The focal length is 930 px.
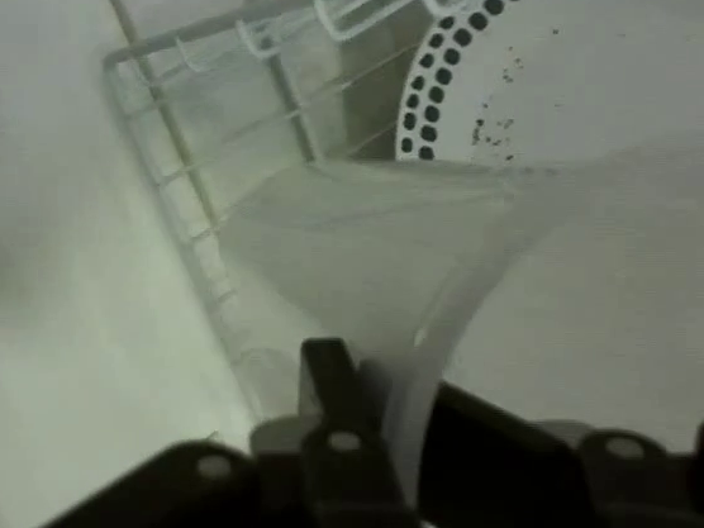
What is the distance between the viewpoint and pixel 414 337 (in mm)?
150

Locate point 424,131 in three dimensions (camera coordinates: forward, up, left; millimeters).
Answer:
(430, 59, -31)

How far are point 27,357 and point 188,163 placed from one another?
0.128 meters

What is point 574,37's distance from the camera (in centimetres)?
36.4

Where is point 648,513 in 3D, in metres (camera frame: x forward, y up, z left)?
(0.111, -0.028, -0.033)

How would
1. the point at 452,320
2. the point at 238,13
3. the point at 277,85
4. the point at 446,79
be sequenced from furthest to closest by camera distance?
the point at 277,85 > the point at 446,79 > the point at 238,13 > the point at 452,320

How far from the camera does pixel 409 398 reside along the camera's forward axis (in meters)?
0.146

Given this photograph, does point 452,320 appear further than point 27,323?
No

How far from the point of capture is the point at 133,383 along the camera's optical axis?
458mm

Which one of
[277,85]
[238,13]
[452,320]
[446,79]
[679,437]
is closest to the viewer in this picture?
[452,320]

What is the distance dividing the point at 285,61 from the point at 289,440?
1.231 feet

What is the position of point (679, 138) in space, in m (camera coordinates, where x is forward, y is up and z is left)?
(0.357, 0.044, -0.113)

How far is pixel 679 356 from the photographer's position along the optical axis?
0.721 feet

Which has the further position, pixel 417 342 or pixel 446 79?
pixel 446 79

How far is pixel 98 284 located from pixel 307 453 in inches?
13.52

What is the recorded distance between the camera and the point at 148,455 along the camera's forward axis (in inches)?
18.27

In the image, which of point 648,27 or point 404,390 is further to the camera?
point 648,27

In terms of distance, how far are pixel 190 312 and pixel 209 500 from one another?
372 millimetres

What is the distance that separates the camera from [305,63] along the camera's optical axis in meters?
0.497

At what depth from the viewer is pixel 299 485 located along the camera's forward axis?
0.124m

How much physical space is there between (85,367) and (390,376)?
322mm

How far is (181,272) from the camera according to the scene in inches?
18.63
